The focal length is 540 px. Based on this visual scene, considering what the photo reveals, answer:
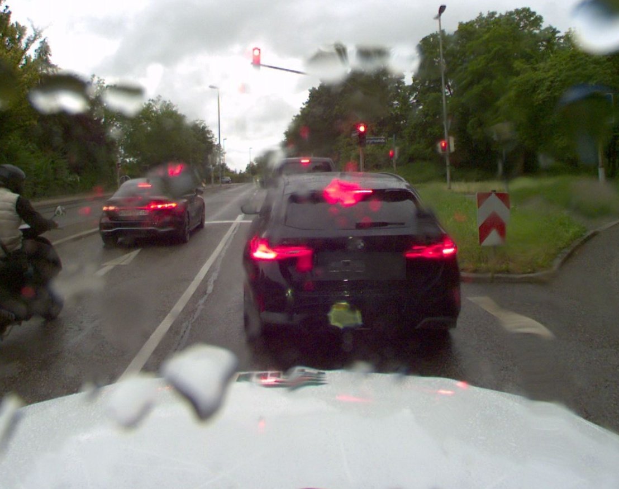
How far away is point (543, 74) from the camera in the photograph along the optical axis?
727 inches

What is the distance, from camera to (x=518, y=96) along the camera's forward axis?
19.3 m

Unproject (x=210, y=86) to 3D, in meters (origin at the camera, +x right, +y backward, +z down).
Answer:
(-10.25, -53.80, -16.21)

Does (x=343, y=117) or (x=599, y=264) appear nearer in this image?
(x=599, y=264)

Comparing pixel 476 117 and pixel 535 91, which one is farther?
pixel 476 117

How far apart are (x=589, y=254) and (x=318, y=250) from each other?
21.0 feet

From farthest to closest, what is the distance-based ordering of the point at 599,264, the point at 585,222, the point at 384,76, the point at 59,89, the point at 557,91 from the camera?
the point at 384,76 → the point at 59,89 → the point at 557,91 → the point at 585,222 → the point at 599,264

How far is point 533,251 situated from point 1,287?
6.75 meters

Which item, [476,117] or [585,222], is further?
[476,117]

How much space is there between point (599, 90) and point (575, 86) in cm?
68

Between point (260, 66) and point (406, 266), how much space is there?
1581 centimetres

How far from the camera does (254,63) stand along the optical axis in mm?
18560

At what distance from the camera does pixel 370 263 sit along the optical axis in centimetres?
435

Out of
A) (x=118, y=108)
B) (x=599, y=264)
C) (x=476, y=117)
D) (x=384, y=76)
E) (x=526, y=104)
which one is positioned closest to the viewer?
(x=599, y=264)

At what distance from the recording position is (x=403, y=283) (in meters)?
4.36

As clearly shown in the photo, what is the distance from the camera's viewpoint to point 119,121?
6956cm

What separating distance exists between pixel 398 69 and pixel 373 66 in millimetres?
3213

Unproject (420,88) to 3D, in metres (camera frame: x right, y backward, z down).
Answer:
(10.32, -49.81, -14.55)

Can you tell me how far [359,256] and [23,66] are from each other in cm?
3135

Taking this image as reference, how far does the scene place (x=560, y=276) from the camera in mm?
7557

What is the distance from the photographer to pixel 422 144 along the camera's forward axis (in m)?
50.9

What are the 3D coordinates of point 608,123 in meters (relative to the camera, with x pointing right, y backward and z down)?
(9.59, -17.79, -3.95)

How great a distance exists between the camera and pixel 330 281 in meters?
4.33
